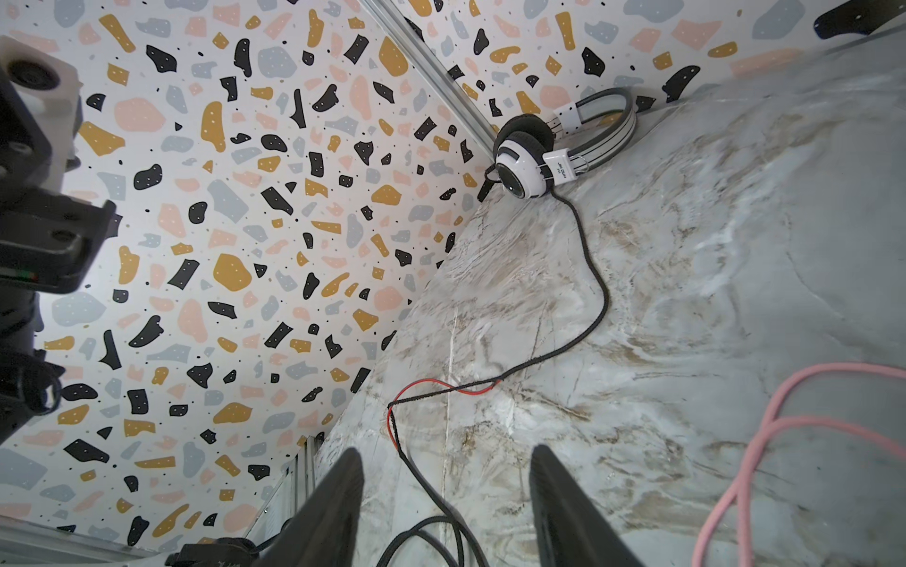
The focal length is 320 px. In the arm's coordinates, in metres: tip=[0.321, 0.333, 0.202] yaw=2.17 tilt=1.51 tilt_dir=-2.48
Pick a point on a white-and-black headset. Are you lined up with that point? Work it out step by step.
White-and-black headset: at (524, 166)
Where the gripper would land, going straight down: below the picture
Gap right in the picture ≈ 0.075 m
Gap up in the picture ≈ 0.421 m
Picture right, in the arm's axes = (cos(yaw), sin(yaw)) = (cos(2.17), sin(2.17)) = (-0.564, 0.826)
Picture up, in the arm's axes = (-sin(yaw), cos(yaw)) = (-0.826, -0.564)
Move = gap right × picture right + gap up × picture up = 0.075 × (-0.564, 0.826) + 0.421 × (-0.826, -0.564) = (-0.390, -0.175) m
Goal = tip + move = (0.321, 0.333) + (-0.390, -0.175) = (-0.069, 0.158) m
Length of the move = √((-0.390)² + (-0.175)²) = 0.427 m
Lined up (within 0.02 m)? 0.427 ≥ 0.02, so no
